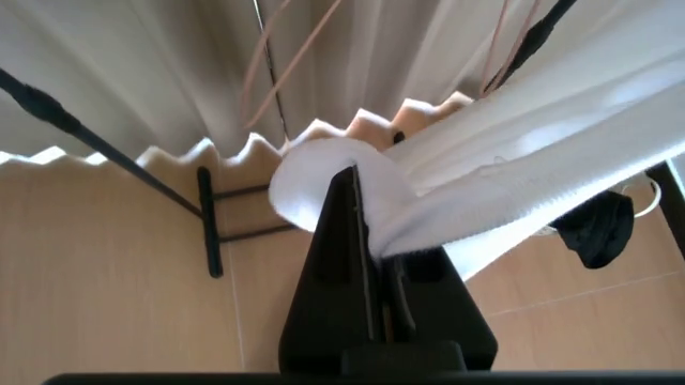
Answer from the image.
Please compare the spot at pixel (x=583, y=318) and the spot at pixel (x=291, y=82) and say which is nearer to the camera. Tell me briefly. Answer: The spot at pixel (x=291, y=82) is nearer the lens.
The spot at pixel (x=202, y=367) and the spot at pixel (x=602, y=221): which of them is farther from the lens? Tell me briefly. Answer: The spot at pixel (x=202, y=367), I'd say.
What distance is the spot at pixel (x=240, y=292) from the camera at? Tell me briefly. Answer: The camera is 121 centimetres from the spot at pixel (x=240, y=292).
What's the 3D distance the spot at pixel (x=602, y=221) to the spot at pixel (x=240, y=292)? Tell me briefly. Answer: ~113 centimetres
